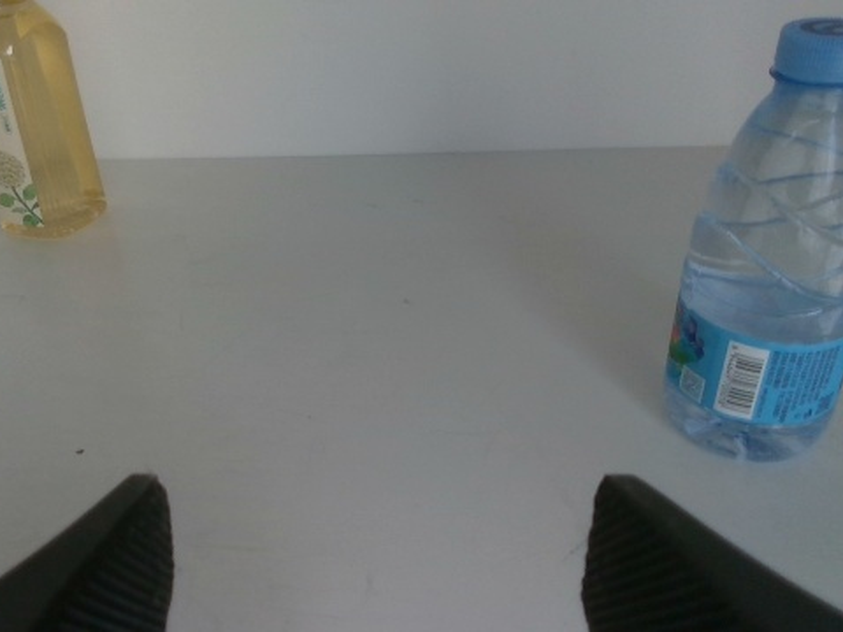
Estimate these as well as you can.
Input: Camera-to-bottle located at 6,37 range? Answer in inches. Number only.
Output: 18.2
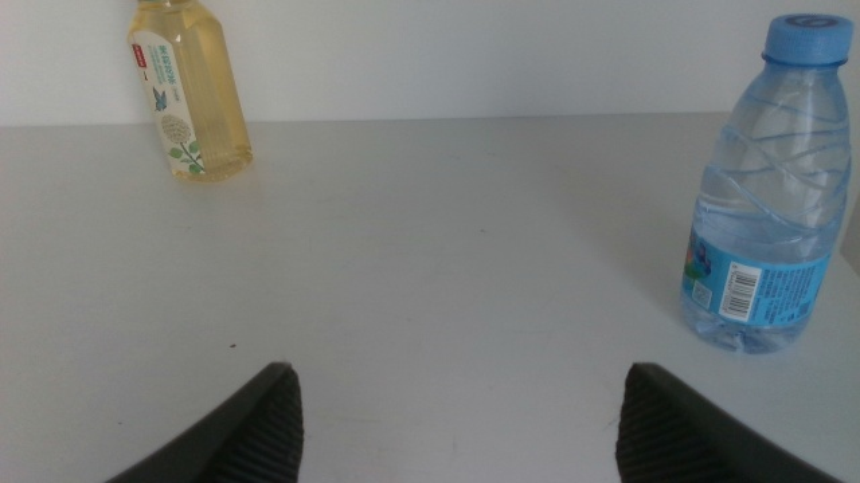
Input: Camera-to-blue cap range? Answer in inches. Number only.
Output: 9.7
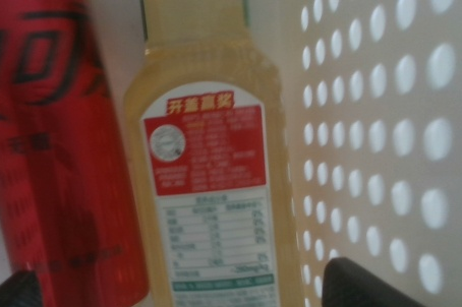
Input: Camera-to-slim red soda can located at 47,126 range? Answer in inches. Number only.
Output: 6.9
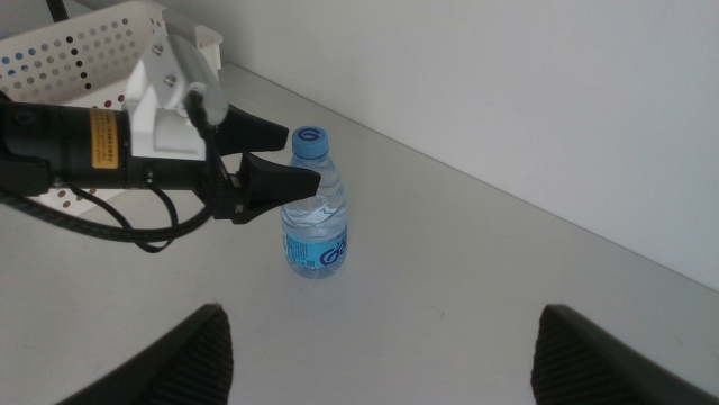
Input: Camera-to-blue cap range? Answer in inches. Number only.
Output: 17.2
